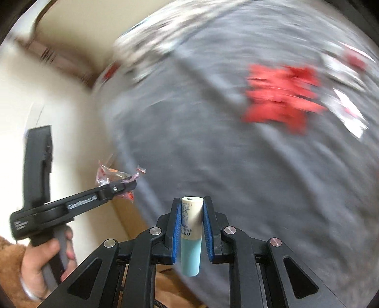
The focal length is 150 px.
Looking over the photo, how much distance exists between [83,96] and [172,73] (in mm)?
754

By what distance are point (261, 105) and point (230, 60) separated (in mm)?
132

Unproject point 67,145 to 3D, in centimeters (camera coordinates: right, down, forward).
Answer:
(-86.4, -7.8, 80.7)

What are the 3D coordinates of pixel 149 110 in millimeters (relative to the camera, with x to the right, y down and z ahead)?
(-79, -88, 288)

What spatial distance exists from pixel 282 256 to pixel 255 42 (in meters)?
0.374

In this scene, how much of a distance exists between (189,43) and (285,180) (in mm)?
380

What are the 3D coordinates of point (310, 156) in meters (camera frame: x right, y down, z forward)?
(0.160, 0.000, 0.153)

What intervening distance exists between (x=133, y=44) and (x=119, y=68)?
0.470ft

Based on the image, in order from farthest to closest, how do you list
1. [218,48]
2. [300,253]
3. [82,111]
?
[82,111] > [218,48] > [300,253]

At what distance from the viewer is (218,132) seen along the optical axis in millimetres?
216

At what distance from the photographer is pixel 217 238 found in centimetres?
6.7

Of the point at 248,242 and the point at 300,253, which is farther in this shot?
the point at 300,253

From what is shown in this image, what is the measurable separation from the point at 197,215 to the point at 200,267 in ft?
0.420

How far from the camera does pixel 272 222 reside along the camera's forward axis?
151 millimetres

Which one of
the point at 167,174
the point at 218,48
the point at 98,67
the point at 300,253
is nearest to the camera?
the point at 300,253

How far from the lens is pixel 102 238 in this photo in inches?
29.15

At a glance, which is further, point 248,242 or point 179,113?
point 179,113

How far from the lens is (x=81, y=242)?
578mm

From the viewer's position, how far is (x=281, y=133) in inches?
7.00

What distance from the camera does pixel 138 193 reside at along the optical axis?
244 millimetres

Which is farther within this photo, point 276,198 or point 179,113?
point 179,113

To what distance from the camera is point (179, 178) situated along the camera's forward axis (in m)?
0.220

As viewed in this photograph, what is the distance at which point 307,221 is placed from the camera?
13.1cm
